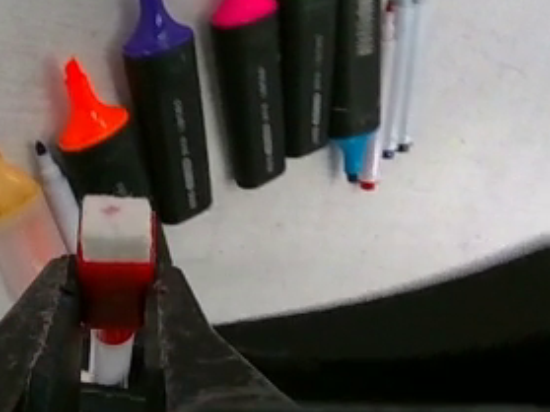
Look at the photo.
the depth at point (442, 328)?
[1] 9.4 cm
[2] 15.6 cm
2
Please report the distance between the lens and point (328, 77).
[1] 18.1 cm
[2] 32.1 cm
2
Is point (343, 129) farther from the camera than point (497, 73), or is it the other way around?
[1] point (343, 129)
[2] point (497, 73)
2
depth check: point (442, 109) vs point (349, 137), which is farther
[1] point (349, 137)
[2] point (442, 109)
2
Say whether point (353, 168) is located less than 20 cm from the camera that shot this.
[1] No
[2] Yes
1
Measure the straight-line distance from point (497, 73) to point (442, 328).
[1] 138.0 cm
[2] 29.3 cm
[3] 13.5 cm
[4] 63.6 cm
2
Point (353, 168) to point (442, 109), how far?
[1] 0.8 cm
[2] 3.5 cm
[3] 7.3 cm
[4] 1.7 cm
3
